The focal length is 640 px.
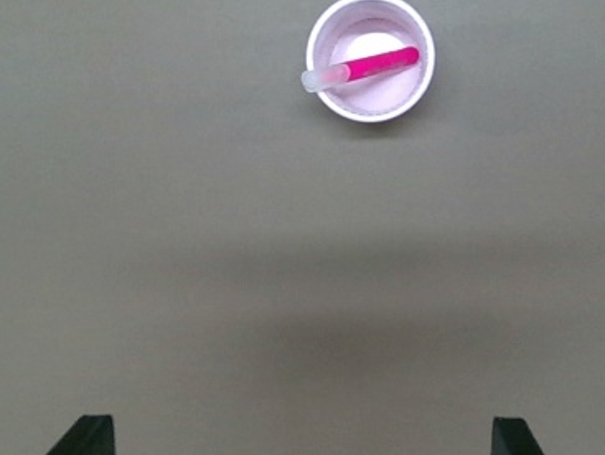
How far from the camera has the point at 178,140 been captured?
22.01 inches

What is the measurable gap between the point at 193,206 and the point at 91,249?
0.104 meters

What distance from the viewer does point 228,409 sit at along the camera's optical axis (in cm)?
61.0

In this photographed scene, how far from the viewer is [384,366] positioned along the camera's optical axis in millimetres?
582

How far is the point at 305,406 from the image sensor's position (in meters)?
0.600

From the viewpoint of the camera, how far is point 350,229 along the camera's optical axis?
0.558 metres

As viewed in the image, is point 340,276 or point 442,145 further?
point 340,276

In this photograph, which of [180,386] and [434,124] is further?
[180,386]

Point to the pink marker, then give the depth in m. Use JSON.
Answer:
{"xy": [361, 68], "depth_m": 0.471}

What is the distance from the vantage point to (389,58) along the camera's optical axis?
1.561 feet

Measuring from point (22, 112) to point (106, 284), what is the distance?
0.553 ft

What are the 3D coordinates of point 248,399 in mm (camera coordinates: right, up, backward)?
(-49, -158, -605)

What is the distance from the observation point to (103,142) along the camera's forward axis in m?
0.568

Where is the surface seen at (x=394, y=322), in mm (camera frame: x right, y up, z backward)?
(83, -84, -572)

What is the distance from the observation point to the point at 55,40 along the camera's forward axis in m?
0.553

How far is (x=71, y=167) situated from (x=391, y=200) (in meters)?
0.283

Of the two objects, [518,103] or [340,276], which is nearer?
[518,103]

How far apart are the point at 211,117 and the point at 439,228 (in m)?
0.218
